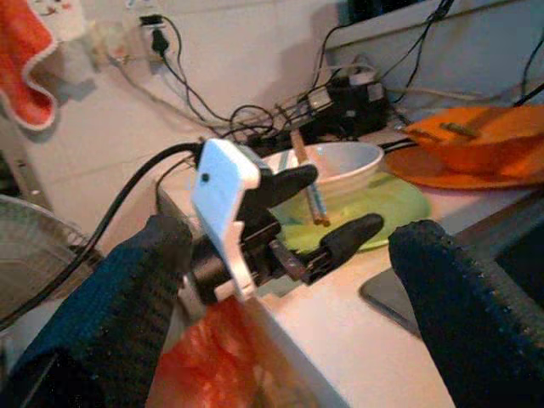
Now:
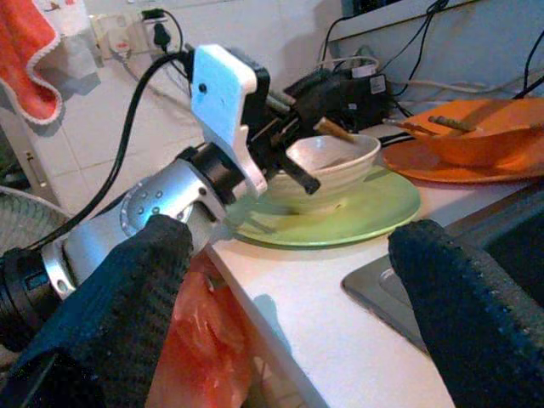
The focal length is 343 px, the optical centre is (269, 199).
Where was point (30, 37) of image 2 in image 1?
[26, 42]
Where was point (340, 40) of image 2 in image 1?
[336, 48]
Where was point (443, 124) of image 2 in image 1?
[452, 131]
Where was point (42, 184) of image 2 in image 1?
[35, 192]
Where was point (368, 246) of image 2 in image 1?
[383, 253]
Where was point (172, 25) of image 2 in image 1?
[170, 32]
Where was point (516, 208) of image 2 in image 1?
[526, 214]
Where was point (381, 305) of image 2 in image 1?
[403, 313]
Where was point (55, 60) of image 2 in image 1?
[52, 66]
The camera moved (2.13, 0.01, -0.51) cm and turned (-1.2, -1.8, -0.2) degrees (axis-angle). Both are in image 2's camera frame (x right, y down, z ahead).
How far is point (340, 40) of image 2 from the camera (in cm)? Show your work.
Match in image 1: (336, 48)
Lens distortion: small
Without the rotation = (336, 48) rotated by (1.2, 1.8, 0.2) degrees = (349, 39)
Disparity in x = 349 − 340 = 9 px, too small to triangulate
Depth by eye ≈ 88.2 cm
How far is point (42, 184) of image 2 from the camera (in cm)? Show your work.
Match in image 1: (35, 192)
Lens distortion: small
Without the rotation = (35, 192) rotated by (1.2, 1.8, 0.2) degrees = (50, 184)
Disparity in x = 50 − 42 = 8 px, too small to triangulate
Depth by eye ≈ 76.5 cm
